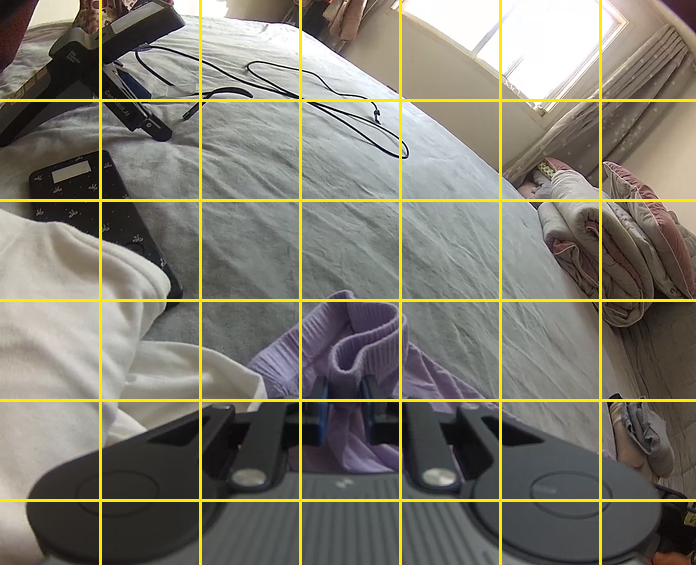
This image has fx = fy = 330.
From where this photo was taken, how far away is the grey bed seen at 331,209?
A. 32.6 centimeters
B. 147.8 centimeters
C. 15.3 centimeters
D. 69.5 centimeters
A. 32.6 centimeters
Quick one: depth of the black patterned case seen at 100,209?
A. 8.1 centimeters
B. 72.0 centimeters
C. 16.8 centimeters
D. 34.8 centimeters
C. 16.8 centimeters
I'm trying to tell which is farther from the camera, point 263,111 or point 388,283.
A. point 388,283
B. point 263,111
B. point 263,111
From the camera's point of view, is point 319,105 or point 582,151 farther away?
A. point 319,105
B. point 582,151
B. point 582,151
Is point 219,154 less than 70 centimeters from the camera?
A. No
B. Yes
B. Yes
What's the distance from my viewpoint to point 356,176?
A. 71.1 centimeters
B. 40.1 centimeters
B. 40.1 centimeters
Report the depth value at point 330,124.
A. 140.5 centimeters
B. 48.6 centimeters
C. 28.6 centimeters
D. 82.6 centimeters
B. 48.6 centimeters
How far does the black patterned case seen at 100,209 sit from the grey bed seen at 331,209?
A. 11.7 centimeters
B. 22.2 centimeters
B. 22.2 centimeters
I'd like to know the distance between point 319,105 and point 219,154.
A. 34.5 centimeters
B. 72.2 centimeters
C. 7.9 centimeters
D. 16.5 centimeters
A. 34.5 centimeters
